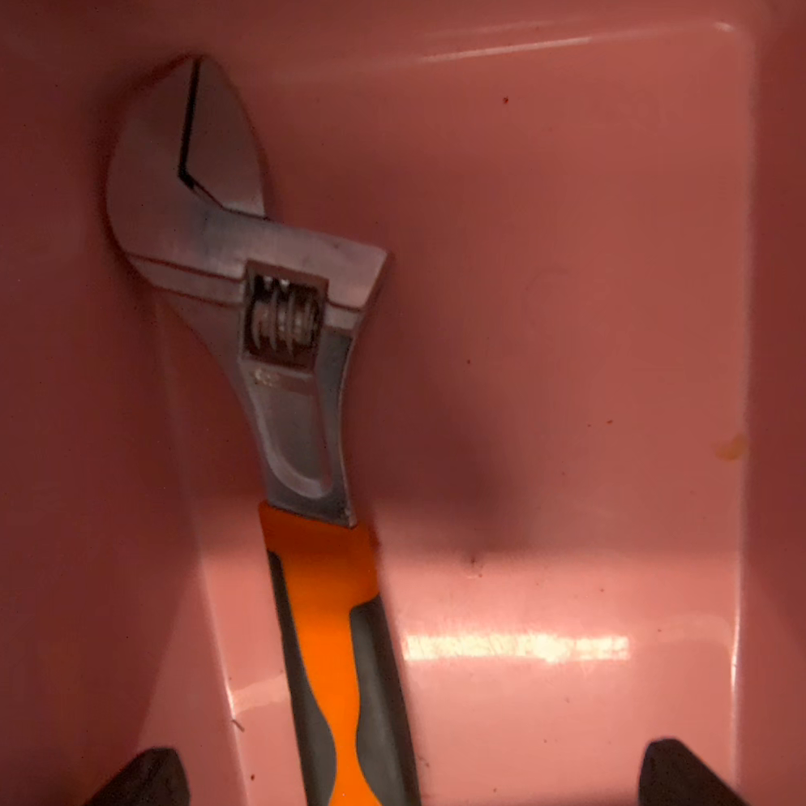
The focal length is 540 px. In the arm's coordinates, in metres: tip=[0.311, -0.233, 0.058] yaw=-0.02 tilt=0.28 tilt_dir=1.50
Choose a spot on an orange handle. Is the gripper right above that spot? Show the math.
Orange handle: pixel (345, 688)
Where the gripper would land: (415, 603)
Error right in the picture ≈ -0.016 m
Error up in the picture ≈ -0.013 m
Picture right, in the arm's axes = (cos(yaw), sin(yaw)) = (cos(-0.02), sin(-0.02)) = (1.000, -0.020)
Picture up, in the arm's axes = (-sin(yaw), cos(yaw)) = (0.020, 1.000)
Move = error right × picture right + error up × picture up = -0.016 × (1.000, -0.020) + (-0.013) × (0.020, 1.000) = (-0.016, -0.013) m
New position = tip + move = (0.311, -0.233) + (-0.016, -0.013) = (0.295, -0.246) m
Distance to move = √((-0.016)² + (-0.013)²) = 0.021 m
Lined up (within 0.02 m)? 0.021 ≥ 0.02, so no
